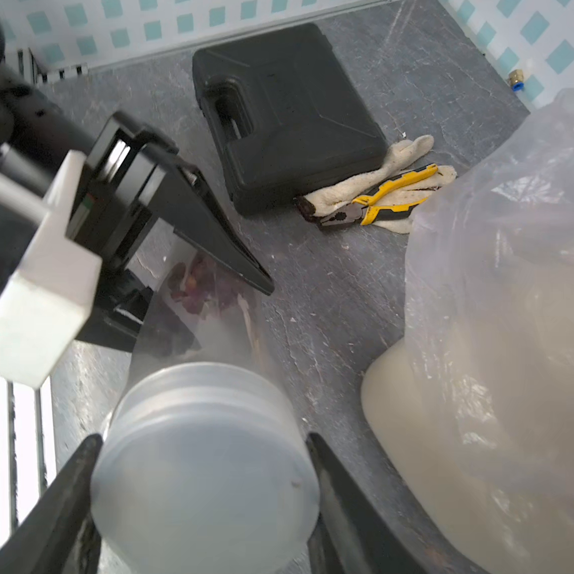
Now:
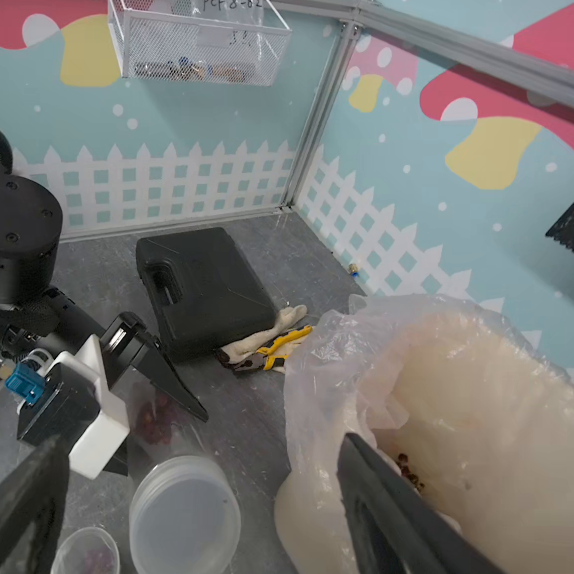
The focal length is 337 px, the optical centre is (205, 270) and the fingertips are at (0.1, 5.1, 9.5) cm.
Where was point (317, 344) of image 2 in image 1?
[506, 174]
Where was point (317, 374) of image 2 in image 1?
[504, 230]
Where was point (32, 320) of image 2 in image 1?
out of view
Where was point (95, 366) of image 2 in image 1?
[54, 196]
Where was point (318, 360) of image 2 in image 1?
[506, 204]
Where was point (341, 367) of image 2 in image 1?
[569, 216]
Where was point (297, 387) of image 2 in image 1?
[432, 249]
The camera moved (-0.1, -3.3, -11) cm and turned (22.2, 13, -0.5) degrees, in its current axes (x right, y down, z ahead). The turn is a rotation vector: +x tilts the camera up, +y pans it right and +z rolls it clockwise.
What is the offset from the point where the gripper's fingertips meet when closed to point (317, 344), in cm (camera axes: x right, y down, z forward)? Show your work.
Match in image 1: (506, 174)
Lens distortion: small
Corrected for the turn = (506, 174) rotated by (-22.2, -13, 0.5) degrees = (384, 314)
Shift in x = 384 − 317 = 67 px
Pixels from centre = 384 − 205 = 179 px
Depth = (focal length × move right − pixels from centre × move ahead) / shift = (337 × (-0.1) − 179 × (-11)) / 67 = (-33.7 − (-1969)) / 67 = 1935.3 / 67 = 28.9 cm
Right of the camera ≈ 9.6 cm
Down from the camera ≈ 5.9 cm
Offset = (right, down, depth) − fingertips = (9.6, 5.9, 28.9) − (0.1, 5.1, 9.5) = (9.5, 0.8, 19.4) cm
Between the fingers? no
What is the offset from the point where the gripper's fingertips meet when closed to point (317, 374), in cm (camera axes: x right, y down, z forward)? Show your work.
Match in image 1: (504, 230)
Lens distortion: small
Corrected for the turn = (504, 230) rotated by (-22.2, -13, 0.5) degrees = (394, 362)
Shift in x = 394 − 317 = 77 px
Pixels from centre = 394 − 205 = 189 px
Depth = (focal length × move right − pixels from centre × move ahead) / shift = (337 × (-0.1) − 189 × (-11)) / 77 = (-33.7 − (-2079)) / 77 = 2045.3 / 77 = 26.6 cm
Right of the camera ≈ 8.8 cm
Down from the camera ≈ 7.7 cm
Offset = (right, down, depth) − fingertips = (8.8, 7.7, 26.6) − (0.1, 5.1, 9.5) = (8.7, 2.6, 17.1) cm
Between the fingers? no
